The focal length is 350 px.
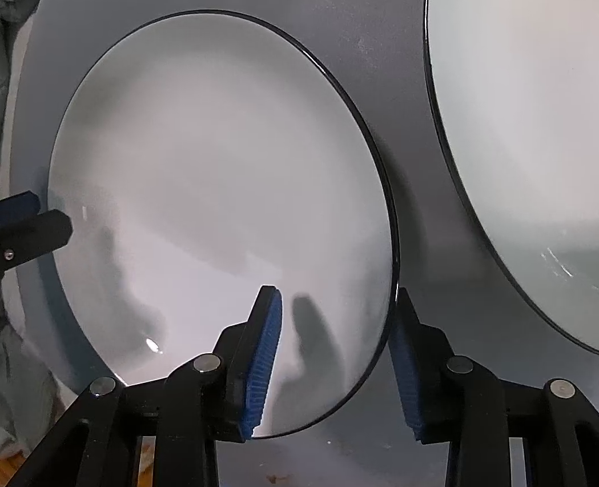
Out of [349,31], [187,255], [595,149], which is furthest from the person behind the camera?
[187,255]

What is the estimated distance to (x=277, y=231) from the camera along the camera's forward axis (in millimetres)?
126

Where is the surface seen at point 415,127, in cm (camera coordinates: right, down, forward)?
(3.9, -3.9, 10.9)

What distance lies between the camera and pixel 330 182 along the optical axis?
0.111m

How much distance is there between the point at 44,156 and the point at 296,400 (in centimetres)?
21.6

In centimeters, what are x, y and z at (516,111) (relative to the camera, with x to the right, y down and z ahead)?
(6.4, -3.8, 8.3)

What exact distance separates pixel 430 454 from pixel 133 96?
0.694 ft

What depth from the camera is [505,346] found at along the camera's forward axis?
0.373 feet

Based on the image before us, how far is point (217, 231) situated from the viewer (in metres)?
0.137

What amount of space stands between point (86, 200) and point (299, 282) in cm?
11.7

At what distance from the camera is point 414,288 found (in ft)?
0.398

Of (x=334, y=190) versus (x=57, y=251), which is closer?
(x=334, y=190)

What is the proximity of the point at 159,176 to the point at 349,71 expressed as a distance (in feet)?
0.294

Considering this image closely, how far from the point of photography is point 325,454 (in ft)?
0.506

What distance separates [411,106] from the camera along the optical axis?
0.353 feet

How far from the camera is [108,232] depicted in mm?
158

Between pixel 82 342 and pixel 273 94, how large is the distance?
214 mm

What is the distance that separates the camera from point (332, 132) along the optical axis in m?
0.105

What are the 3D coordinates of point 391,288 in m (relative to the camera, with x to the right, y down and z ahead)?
(0.028, 0.014, 0.104)

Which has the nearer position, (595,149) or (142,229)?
(595,149)

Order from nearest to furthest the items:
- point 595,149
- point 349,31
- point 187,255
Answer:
point 595,149, point 349,31, point 187,255

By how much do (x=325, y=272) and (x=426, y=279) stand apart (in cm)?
3.7
